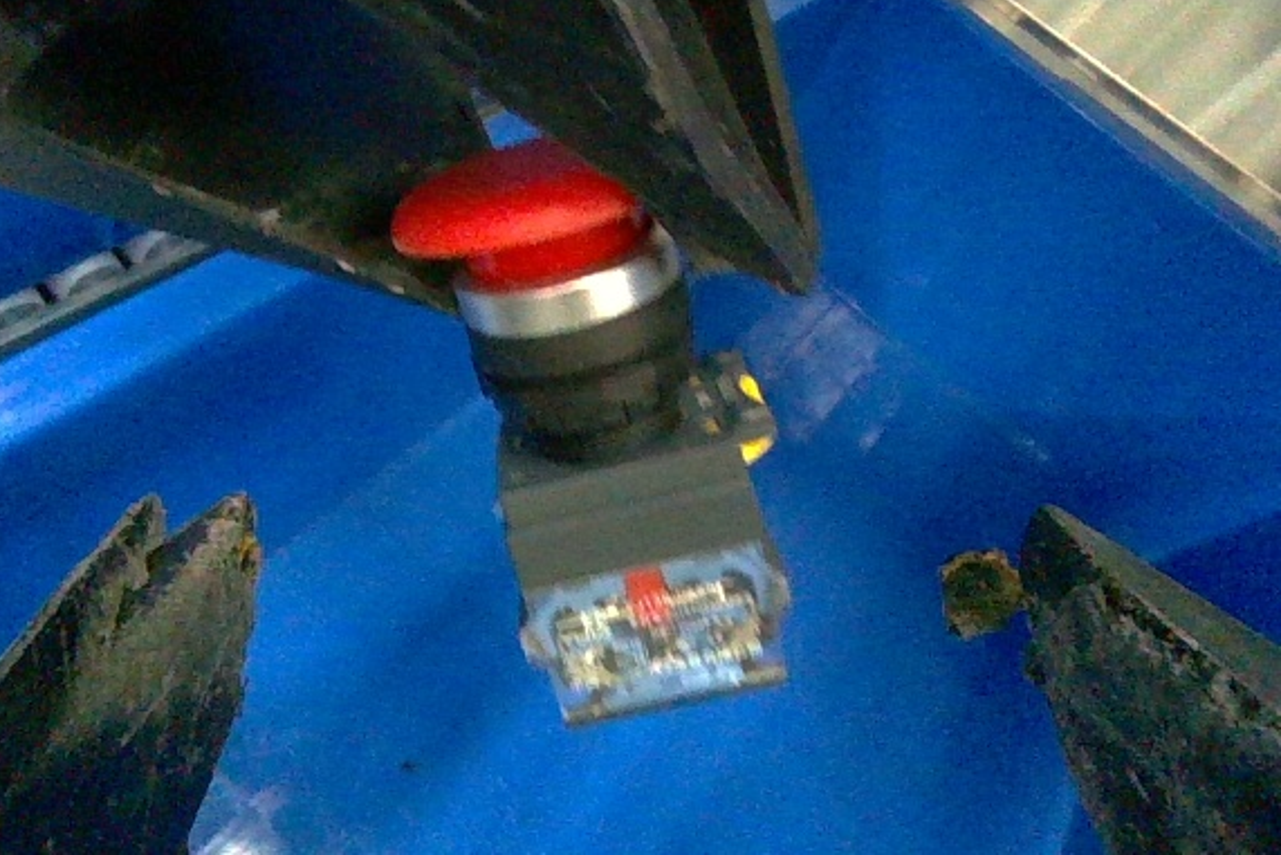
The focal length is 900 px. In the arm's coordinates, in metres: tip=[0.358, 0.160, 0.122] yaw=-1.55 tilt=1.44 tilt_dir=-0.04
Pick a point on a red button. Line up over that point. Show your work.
Red button: at (519, 218)
Spot straight below the gripper: (550, 625)
Gap right in the image ≈ -0.025 m
Gap up in the image ≈ 0.017 m
Image right, in the arm's axes = (cos(yaw), sin(yaw)) = (cos(-1.55), sin(-1.55)) = (0.021, -1.000)
Image up, in the arm's axes = (-sin(yaw), cos(yaw)) = (1.000, 0.021)
Move = gap right * image right + gap up * image up = -0.025 * (0.021, -1.000) + 0.017 * (1.000, 0.021) = (0.016, 0.025) m
Target = tip + move = (0.358, 0.160) + (0.016, 0.025) = (0.374, 0.185) m
Length of the move = sqrt(0.016^2 + 0.025^2) = 0.030 m
Lined up already (within 0.02 m)? 0.030 >= 0.02, so no
